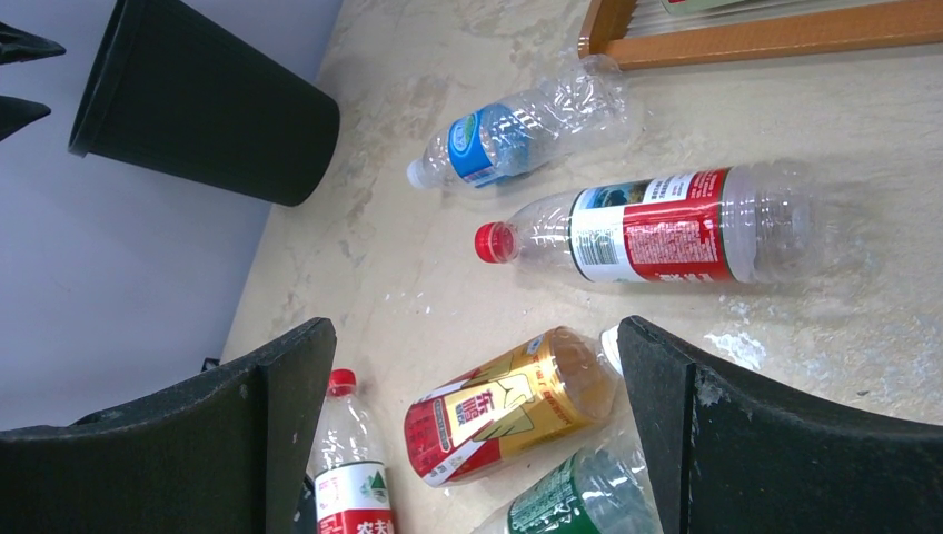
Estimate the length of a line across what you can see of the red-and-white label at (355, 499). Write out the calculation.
Actual size ~ 6.1 cm
Edges: (316, 503), (388, 496)
Size in pixels = sqrt((388 - 316)**2 + (503 - 496)**2) = 72 px
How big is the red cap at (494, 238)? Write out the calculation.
Actual size ~ 3.1 cm
Edges: (494, 223), (494, 263)
Size in pixels = 263 - 223 = 40 px
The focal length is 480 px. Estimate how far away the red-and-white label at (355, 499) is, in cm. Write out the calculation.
Distance = focal length * actual size / size in pixels = 480 * 6.1 / 72 = 40.7 cm
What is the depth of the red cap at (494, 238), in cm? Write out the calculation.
Distance = focal length * actual size / size in pixels = 480 * 3.1 / 40 = 37.2 cm
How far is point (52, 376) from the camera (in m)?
0.694
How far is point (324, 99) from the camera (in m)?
0.701
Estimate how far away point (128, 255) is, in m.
0.724
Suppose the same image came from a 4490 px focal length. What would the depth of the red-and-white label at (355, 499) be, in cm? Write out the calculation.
Distance = focal length * actual size / size in pixels = 4490 * 6.1 / 72 = 380.4 cm
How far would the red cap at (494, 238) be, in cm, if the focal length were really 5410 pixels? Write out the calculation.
Distance = focal length * actual size / size in pixels = 5410 * 3.1 / 40 = 419.3 cm
